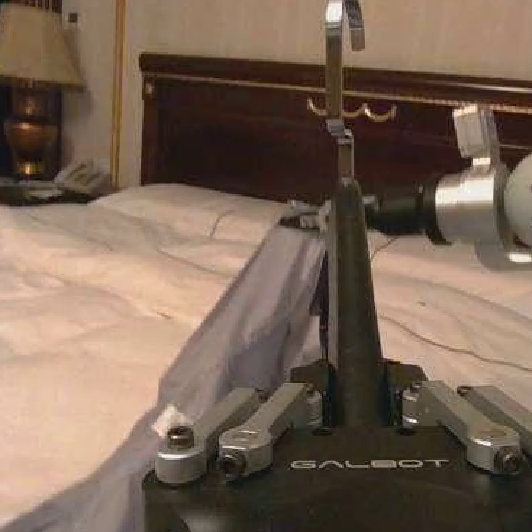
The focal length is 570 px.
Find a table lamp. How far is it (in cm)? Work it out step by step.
Location: (26, 57)
Edges: (7, 138), (50, 12)
Span in pixels = √((50 - 7)² + (138 - 12)²) = 133 px
Physical span ≈ 57.2 cm
Distance = focal length × physical span / span in pixels = 570 × 57.2 / 133 = 245.1 cm
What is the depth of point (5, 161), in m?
3.498
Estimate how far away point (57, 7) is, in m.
2.675
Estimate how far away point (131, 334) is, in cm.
101.7
